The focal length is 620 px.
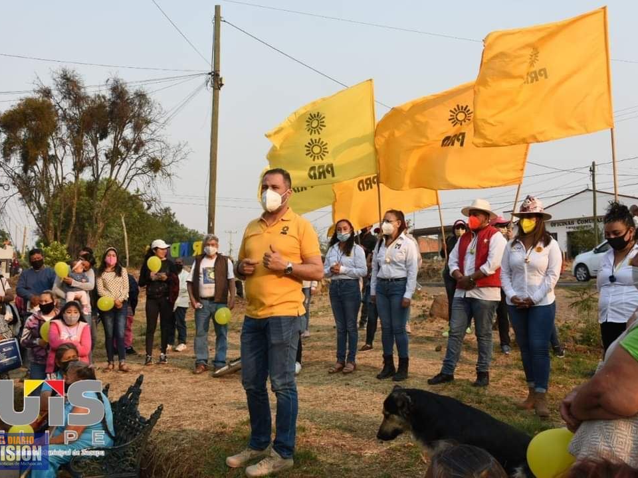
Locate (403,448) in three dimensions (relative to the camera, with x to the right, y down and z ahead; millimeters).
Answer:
(667, 1664, 4927)

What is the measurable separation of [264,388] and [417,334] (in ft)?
22.4

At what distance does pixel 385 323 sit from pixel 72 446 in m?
3.85

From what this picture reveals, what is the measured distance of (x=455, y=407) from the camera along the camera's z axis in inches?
167

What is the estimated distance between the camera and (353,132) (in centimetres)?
995

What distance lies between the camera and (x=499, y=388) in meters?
6.81

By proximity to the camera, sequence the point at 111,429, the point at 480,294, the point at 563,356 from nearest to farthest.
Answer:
the point at 111,429 < the point at 480,294 < the point at 563,356

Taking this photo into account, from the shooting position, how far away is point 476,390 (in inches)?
259

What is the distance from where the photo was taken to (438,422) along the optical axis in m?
4.20

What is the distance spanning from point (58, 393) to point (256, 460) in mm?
1994

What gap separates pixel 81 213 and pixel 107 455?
2652 centimetres

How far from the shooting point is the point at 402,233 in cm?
749

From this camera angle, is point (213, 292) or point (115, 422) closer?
point (115, 422)

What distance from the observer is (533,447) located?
228cm

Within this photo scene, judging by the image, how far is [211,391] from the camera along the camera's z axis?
740 cm

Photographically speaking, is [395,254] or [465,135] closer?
[395,254]

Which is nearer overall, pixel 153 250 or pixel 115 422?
pixel 115 422

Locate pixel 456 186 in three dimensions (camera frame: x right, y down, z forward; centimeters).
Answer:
(203, -77, 917)

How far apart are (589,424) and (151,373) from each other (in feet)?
24.7

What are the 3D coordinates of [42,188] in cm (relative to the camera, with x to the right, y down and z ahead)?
(-1178, -214, 2621)

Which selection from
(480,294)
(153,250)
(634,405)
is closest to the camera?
(634,405)

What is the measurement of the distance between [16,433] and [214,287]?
12.8 feet

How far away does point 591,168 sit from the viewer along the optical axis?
145 feet
